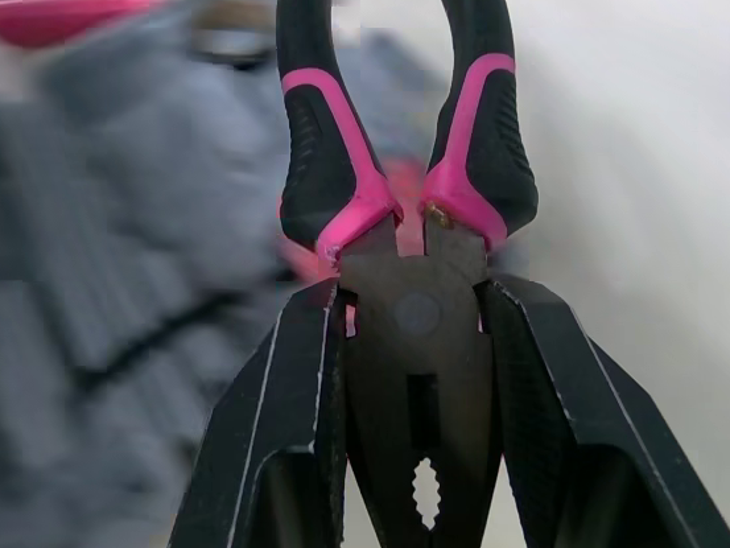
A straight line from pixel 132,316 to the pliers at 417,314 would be five inches long.
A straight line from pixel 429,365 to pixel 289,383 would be one inch long.
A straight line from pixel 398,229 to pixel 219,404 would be two inches long.
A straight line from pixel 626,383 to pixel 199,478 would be two inches long.
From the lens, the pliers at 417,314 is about three inches away.
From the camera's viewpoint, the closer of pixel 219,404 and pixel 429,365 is pixel 219,404.
